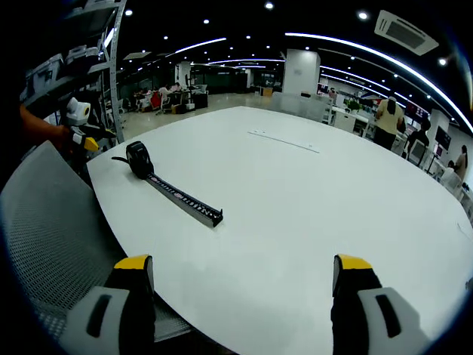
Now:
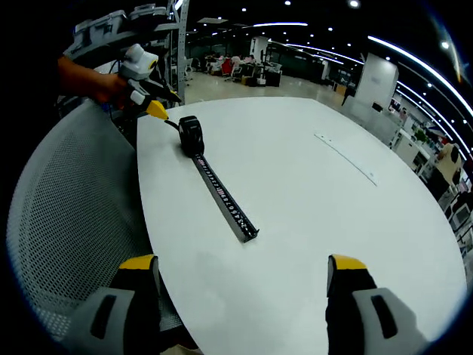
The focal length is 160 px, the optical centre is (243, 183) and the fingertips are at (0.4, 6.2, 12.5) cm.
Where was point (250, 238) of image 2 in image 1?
[218, 222]
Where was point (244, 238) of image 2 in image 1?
[212, 223]
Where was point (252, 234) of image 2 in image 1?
[218, 216]
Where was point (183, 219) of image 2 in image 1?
[152, 227]
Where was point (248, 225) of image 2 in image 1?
[212, 211]
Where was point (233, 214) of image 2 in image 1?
[195, 207]
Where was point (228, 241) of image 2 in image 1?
[199, 231]
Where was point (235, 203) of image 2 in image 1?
[194, 198]
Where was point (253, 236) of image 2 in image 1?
[219, 218]
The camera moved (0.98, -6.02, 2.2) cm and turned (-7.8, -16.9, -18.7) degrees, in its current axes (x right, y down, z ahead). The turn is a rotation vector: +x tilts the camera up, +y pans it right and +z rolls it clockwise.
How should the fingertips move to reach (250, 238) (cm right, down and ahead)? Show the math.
Match in image 1: (218, 222)
Lens distortion: small
With the camera's turn undone = (218, 222) rotated by (7.8, 16.9, 18.7) degrees = (257, 197)
Shift in y = 197 - 238 = -41 px
Pixels from centre = 197 - 183 = 14 px
Depth = (focal length * move down - pixels from centre * move ahead) / shift = (160 * (-6.02) - 14 * 2.2) / (-41) = (-963.2 - 30.8) / (-41) = -994 / (-41) = 24.2 cm
Right of the camera ~ 1.2 cm
Down from the camera ~ 8.8 cm
From the fingertips = (right, down, depth) - fingertips = (1.2, 8.8, 24.2) - (0.4, 6.2, 12.5) = (0.8, 2.6, 11.7) cm
Between the fingers? no
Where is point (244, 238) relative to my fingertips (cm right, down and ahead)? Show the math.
Match in image 1: (212, 223)
Lens distortion: small
With the camera's turn undone = (212, 223) rotated by (7.8, 16.9, 18.7) degrees = (252, 196)
Shift in y = 196 - 238 = -42 px
Pixels from centre = 196 - 183 = 13 px
Depth = (focal length * move down - pixels from centre * move ahead) / shift = (160 * (-6.02) - 13 * 2.2) / (-42) = (-963.2 - 28.6) / (-42) = -991.8 / (-42) = 23.6 cm
Right of the camera ~ 0.1 cm
Down from the camera ~ 8.5 cm
From the fingertips = (right, down, depth) - fingertips = (0.1, 8.5, 23.6) - (0.4, 6.2, 12.5) = (-0.3, 2.3, 11.1) cm
Between the fingers? no
